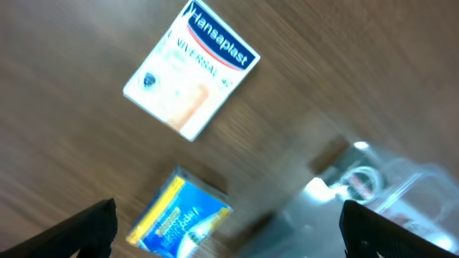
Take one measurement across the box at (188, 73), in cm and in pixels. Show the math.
Actual span ≈ 10.9 cm
Endpoints: (155, 116), (227, 25)
Apparent span = sqrt((227 - 155)^2 + (116 - 25)^2) = 116 px
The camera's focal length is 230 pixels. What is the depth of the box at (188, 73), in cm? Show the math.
Depth = focal length * actual span / apparent span = 230 * 10.9 / 116 = 21.6 cm
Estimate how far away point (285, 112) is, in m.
0.284
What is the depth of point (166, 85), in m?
0.218
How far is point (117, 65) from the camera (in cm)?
24.4
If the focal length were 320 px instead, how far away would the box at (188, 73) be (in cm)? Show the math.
Depth = focal length * actual span / apparent span = 320 * 10.9 / 116 = 30.1 cm
